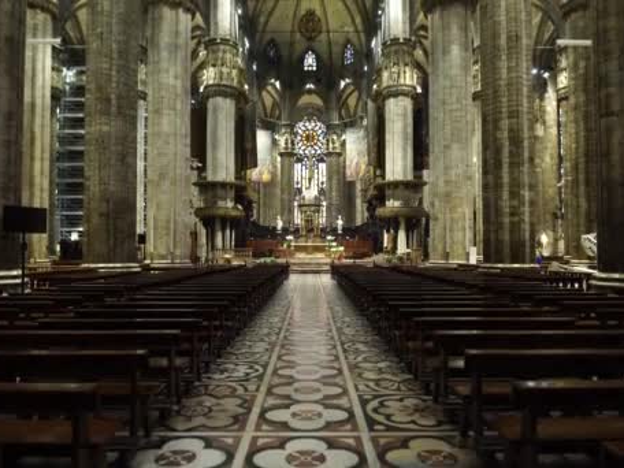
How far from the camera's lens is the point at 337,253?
37.2 metres

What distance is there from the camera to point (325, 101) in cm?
5937

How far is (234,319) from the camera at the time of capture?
805 centimetres

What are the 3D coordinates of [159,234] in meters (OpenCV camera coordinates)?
(-6.77, 0.03, 24.03)

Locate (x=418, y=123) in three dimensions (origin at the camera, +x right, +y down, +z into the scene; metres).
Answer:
(7.78, -8.09, 39.75)

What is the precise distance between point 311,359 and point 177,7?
23.4 m

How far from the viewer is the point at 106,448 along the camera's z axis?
289 centimetres

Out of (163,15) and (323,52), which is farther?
(323,52)

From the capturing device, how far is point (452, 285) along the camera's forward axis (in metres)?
10.5

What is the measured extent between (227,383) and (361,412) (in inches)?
62.3

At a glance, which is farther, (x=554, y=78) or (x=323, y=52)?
(x=323, y=52)

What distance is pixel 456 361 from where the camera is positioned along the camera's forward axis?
180 inches

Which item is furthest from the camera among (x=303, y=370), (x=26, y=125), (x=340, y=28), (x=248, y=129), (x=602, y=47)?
(x=340, y=28)

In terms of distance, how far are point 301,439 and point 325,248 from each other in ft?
113

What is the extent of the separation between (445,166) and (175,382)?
2221 cm

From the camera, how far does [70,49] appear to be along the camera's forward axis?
34.0 meters

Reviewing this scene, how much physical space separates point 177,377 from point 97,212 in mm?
13165

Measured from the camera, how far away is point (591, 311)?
557 cm

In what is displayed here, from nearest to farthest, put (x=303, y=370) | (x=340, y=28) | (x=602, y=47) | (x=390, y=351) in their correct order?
1. (x=303, y=370)
2. (x=390, y=351)
3. (x=602, y=47)
4. (x=340, y=28)

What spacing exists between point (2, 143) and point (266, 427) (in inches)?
346

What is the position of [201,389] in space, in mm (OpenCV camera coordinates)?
(-1034, 1458, 5086)

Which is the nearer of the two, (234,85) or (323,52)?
(234,85)

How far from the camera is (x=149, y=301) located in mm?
6203
